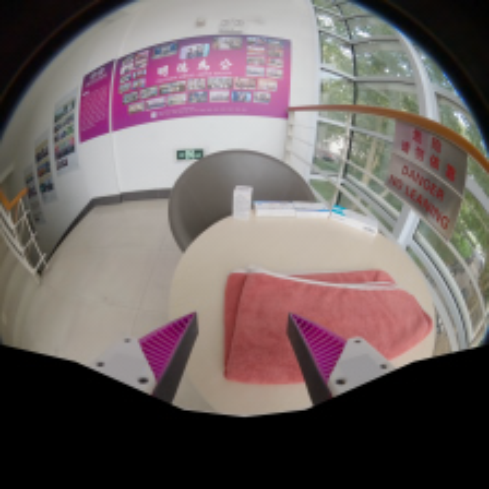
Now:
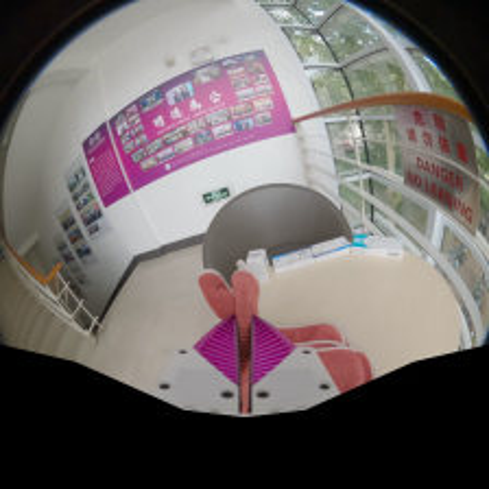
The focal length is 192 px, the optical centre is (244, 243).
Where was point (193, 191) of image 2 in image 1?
[169, 144]
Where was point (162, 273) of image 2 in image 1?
[115, 220]
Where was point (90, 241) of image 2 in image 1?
[55, 176]
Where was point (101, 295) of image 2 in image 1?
[52, 235]
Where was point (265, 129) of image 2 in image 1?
[259, 107]
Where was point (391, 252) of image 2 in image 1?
[367, 227]
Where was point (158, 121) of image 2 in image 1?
[162, 70]
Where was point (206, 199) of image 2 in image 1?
[178, 156]
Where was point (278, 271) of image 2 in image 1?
[259, 213]
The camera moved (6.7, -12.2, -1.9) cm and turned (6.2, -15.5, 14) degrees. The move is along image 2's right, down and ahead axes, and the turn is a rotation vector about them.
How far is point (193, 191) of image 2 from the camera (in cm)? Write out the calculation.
Match in image 1: (169, 144)
Lens distortion: too large to triangulate
Depth by eye ≈ 227.1 cm
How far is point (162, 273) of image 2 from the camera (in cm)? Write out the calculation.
Match in image 1: (115, 220)
Lens distortion: too large to triangulate
Depth by eye ≈ 227.0 cm
